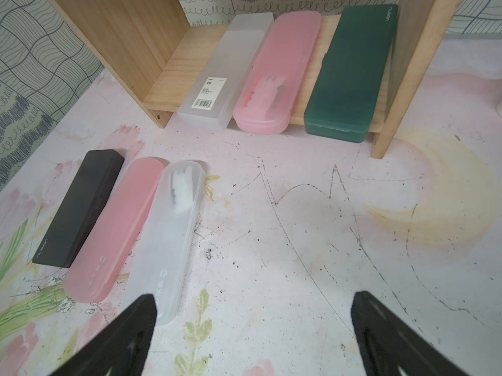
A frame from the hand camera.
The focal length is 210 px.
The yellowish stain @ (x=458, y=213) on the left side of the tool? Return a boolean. false
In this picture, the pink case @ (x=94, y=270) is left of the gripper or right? To reach the pink case @ (x=94, y=270), the hand has to go left.
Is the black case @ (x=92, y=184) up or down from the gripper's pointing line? In the gripper's own frame, pointing straight at the black case @ (x=92, y=184) requires the gripper to move down.
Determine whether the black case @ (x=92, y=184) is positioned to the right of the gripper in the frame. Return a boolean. false
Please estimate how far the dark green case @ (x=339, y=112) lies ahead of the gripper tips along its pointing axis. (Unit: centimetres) Projected onto the approach axis, the distance from the fingertips to the dark green case @ (x=339, y=112) comes to 17.5 centimetres.
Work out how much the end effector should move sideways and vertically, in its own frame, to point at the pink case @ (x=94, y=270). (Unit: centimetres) The in-plane displacement from the gripper axis to the pink case @ (x=94, y=270) amounts to 22.3 centimetres left and 14.8 centimetres down.
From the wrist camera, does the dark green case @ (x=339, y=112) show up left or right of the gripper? To center on the dark green case @ (x=339, y=112), the arm must translate right.
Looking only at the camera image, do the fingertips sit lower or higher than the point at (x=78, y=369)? The fingertips are higher in the camera image.
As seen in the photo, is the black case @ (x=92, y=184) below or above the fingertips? In the photo, the black case @ (x=92, y=184) is above the fingertips.
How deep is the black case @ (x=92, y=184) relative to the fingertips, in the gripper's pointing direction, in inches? The forward offset of the black case @ (x=92, y=184) from the gripper's fingertips along the gripper's axis is 10.4 inches.
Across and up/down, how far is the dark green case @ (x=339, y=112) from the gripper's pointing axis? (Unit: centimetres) Aligning the claw with the dark green case @ (x=339, y=112) in the gripper's frame takes 9.3 centimetres right and 5.0 centimetres up.
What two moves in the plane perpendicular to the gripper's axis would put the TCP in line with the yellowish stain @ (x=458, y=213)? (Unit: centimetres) To line the gripper up with the yellowish stain @ (x=458, y=213) in its own frame, it should move 23.4 centimetres right and 4.7 centimetres down.
